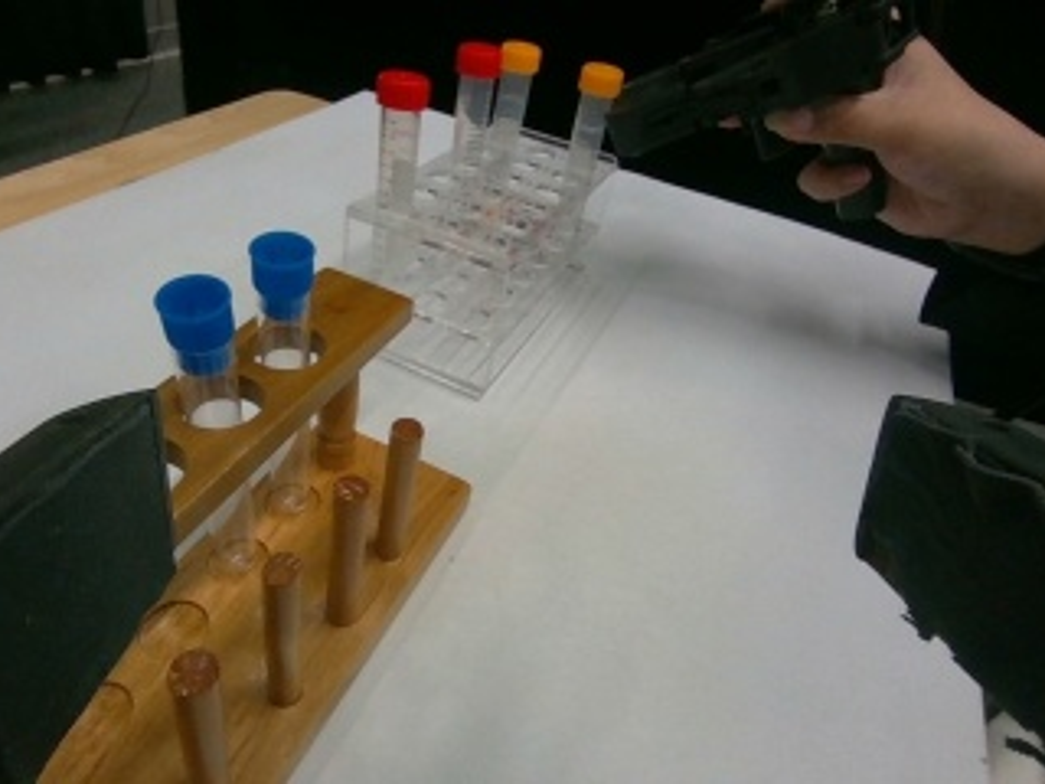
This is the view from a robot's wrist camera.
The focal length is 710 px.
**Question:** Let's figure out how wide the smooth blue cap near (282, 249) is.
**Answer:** 1.4 centimetres

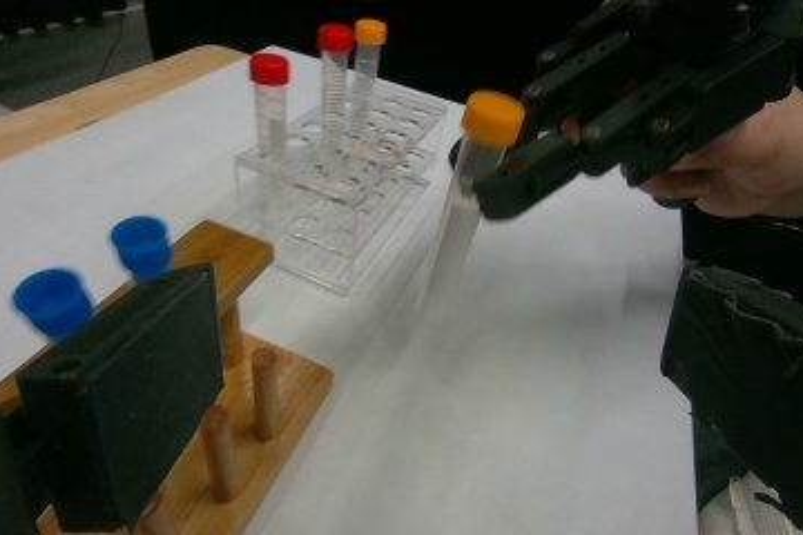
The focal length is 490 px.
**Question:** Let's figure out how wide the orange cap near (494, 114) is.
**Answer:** 2.0 centimetres

